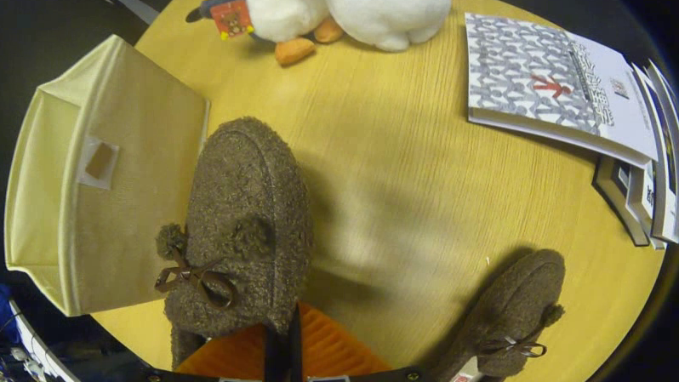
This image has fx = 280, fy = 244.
[request] How far is the round wooden table located at <412, 167> from where the picture was taken (centimeters)? Number only.
[reply] 27.0
[request] How far away from the viewer does the spot at pixel <182, 42> sit (centimeters)? Number only.
[reply] 35.9
[request] The cream fabric storage box located at <105, 177> nearer to the lens than the spot at pixel <408, 156>? (Y/N)
[reply] Y
[request] Work out whether the spot at pixel <404, 205> or the spot at pixel <82, 54> is the more distant one.
[reply] spot at pixel <82, 54>
[request] Tell me how far into the scene the spot at pixel <71, 183> sits, measured from the camera. Report lengths in centimeters. Number only.
[reply] 12.3
